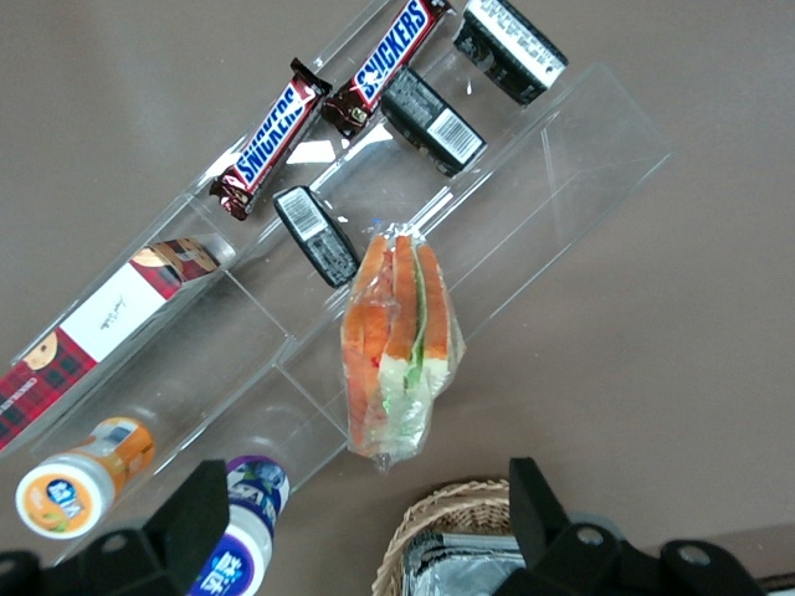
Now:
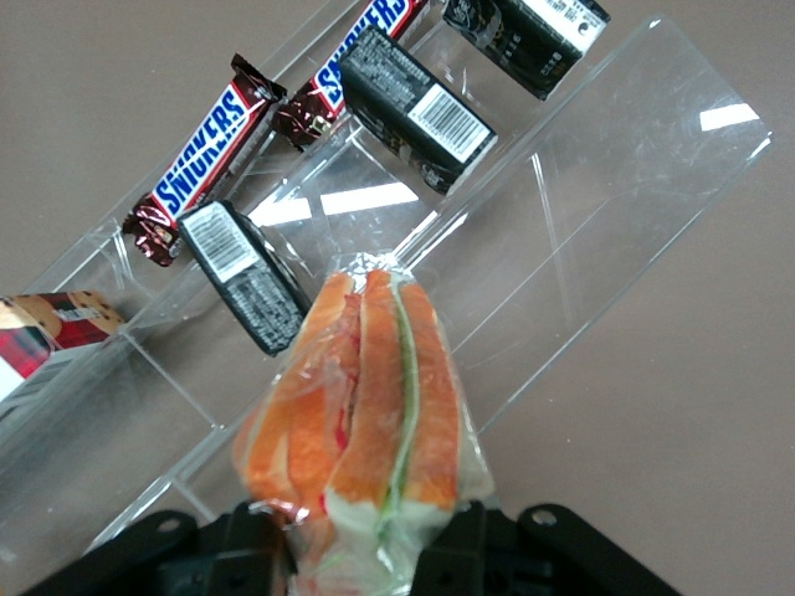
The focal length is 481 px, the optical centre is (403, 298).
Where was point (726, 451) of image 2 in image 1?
[652, 365]
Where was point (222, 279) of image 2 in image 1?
[304, 239]
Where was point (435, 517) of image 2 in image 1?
[437, 364]
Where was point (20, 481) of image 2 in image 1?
[137, 373]
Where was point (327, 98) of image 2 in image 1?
[363, 93]
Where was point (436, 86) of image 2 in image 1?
[447, 109]
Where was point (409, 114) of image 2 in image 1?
[428, 130]
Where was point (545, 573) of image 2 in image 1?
on the gripper
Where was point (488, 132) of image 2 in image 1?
[481, 142]
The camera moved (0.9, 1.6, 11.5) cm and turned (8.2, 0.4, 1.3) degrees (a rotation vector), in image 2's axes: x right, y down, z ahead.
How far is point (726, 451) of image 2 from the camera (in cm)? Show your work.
Same point in image 1: (652, 365)
Lens distortion: small
Corrected for the turn = (652, 365) rotated by (-8.2, -0.4, -1.3) degrees = (657, 431)
Disparity in x = 657 − 726 = -69 px
Pixels from centre = 657 − 403 = 254 px
Depth = (focal length × move right − pixels from centre × move ahead) / disparity = (481 × 0.9 − 254 × 11.5) / (-69) = (432.9 − 2921) / (-69) = -2488.1 / (-69) = 36.1 cm
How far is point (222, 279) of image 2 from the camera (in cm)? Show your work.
Same point in image 1: (304, 239)
Lens distortion: small
Corrected for the turn = (304, 239) rotated by (-8.2, -0.4, -1.3) degrees = (301, 310)
Disparity in x = 301 − 222 = 79 px
Pixels from centre = 301 − 403 = -102 px
Depth = (focal length × move right − pixels from centre × move ahead) / disparity = (481 × 0.9 − (-102) × 11.5) / 79 = (432.9 − (-1173)) / 79 = 1605.9 / 79 = 20.3 cm
